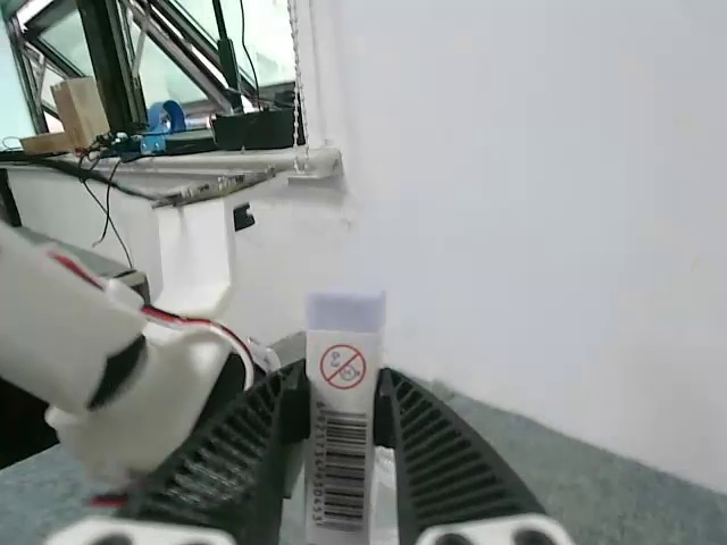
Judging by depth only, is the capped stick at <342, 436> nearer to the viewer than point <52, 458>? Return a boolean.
true

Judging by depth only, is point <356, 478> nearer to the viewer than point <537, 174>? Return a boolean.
true

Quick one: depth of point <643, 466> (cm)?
43.3 centimeters

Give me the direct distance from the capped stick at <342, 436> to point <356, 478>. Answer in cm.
1.1 centimeters

